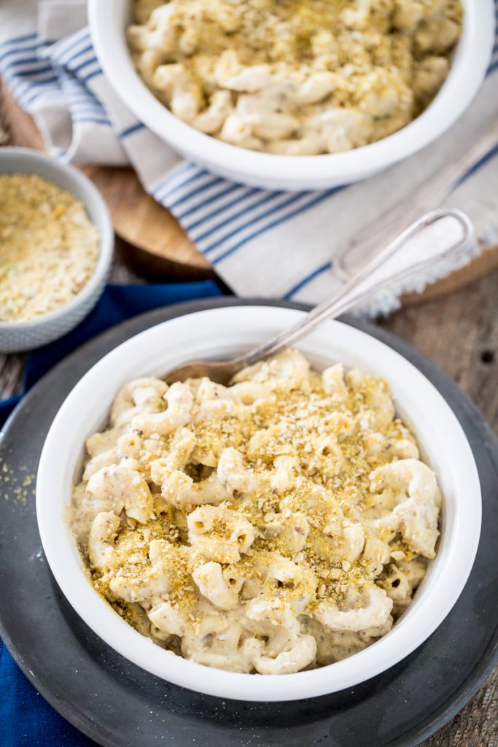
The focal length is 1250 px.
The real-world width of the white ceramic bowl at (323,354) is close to 170 millimetres.
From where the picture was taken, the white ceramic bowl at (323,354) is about 517 millimetres away.
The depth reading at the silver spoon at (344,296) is 509 millimetres.
